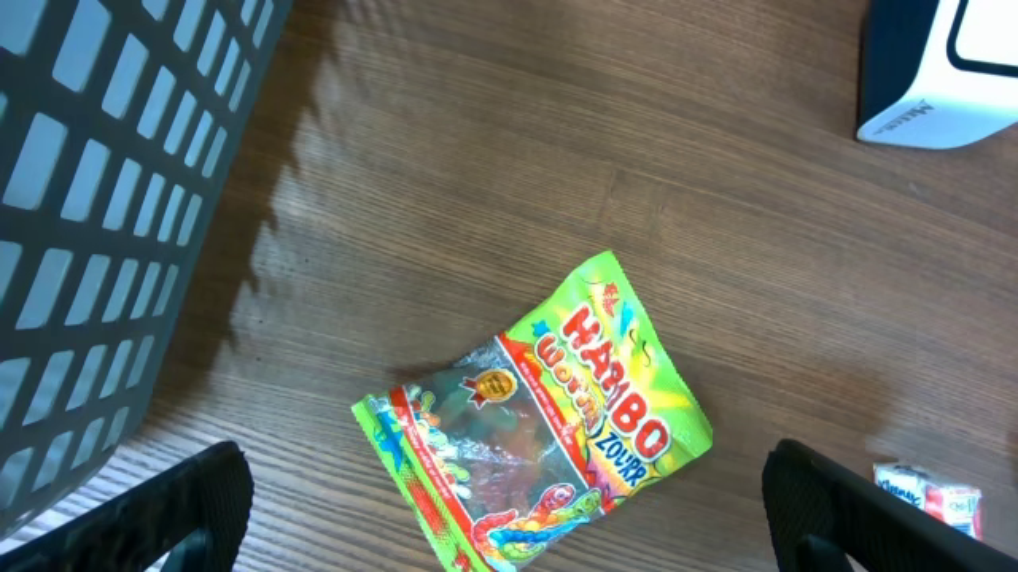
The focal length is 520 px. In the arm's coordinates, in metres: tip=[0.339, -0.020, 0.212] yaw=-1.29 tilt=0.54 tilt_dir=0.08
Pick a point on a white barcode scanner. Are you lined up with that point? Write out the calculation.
White barcode scanner: pixel (939, 70)
Spot straight below the gripper: (465, 372)
Gap right in the picture ≈ 0.271 m
Gap up in the picture ≈ 0.179 m
Picture right, in the arm's axes = (cos(yaw), sin(yaw)) = (cos(-1.29), sin(-1.29)) = (0.277, -0.961)
Picture up, in the arm's axes = (-sin(yaw), cos(yaw)) = (0.961, 0.277)
Move = gap right · picture right + gap up · picture up = 0.271 · (0.277, -0.961) + 0.179 · (0.961, 0.277) = (0.247, -0.211) m
Goal = tip + move = (0.339, -0.020) + (0.247, -0.211) = (0.586, -0.231) m
Distance to move = √(0.247² + (-0.211)²) = 0.325 m
Lined up (within 0.02 m)? 0.325 ≥ 0.02, so no
